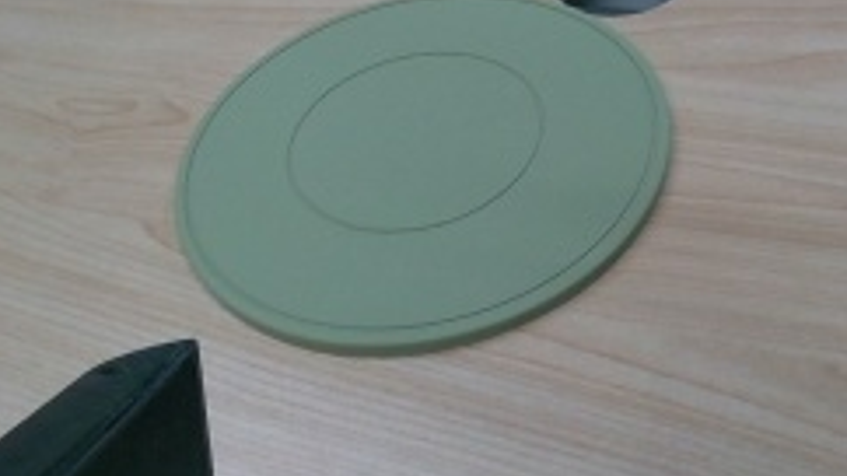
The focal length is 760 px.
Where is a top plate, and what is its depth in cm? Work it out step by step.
Location: (425, 173)
Edges: (188, 246), (663, 99)
Span in the image = sqrt((663 - 188)**2 + (246 - 99)**2) = 497 px
Real span ~ 15.6 cm
Distance = focal length * real span / span in the image = 760 * 15.6 / 497 = 23.9 cm
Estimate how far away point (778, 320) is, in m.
0.195
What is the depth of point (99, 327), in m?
0.226
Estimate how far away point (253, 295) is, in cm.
22.1
